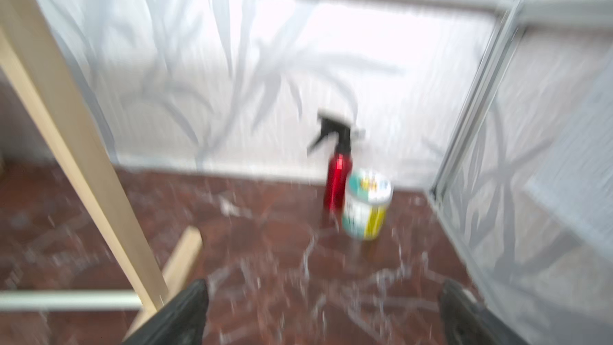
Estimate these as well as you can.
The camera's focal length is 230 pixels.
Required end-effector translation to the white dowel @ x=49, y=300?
Left by 34.8 cm, down by 19.4 cm, forward by 12.0 cm
